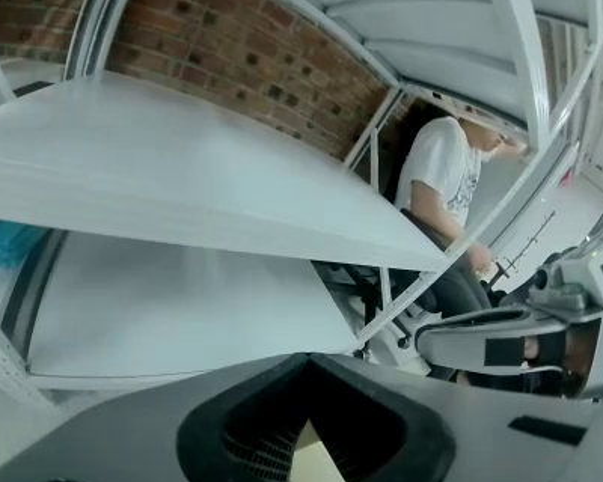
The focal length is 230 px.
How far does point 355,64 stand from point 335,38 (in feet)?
0.43

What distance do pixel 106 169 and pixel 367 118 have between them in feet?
3.36

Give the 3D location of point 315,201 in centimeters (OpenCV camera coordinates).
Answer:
(2.3, -6.4, 35.7)

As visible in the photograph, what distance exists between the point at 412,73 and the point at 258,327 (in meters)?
0.98

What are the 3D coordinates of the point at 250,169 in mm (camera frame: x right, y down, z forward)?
(-75, -106, 325)

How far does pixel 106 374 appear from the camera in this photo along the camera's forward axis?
0.32 metres

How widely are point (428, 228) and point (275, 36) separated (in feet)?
2.70

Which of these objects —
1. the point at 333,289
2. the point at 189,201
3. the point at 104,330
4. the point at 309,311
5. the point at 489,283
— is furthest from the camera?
the point at 489,283

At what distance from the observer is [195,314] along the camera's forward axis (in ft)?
1.78

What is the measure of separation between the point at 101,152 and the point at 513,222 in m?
1.64

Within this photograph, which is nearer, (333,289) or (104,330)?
(104,330)

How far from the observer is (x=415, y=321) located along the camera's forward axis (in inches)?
56.35

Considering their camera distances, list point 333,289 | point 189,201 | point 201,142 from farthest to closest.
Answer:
point 333,289 → point 201,142 → point 189,201

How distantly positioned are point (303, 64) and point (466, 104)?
0.55m

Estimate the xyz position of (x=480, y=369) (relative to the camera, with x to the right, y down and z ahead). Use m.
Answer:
(0.117, 0.084, 0.114)

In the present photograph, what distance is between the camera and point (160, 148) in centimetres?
23.7

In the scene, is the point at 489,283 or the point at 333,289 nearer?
the point at 333,289

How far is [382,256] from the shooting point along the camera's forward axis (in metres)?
0.38

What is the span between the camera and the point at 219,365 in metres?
0.47

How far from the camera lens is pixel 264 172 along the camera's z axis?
343 millimetres

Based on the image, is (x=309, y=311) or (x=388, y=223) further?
(x=309, y=311)

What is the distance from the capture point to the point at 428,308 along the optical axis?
0.75 m

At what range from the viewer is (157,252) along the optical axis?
2.037ft
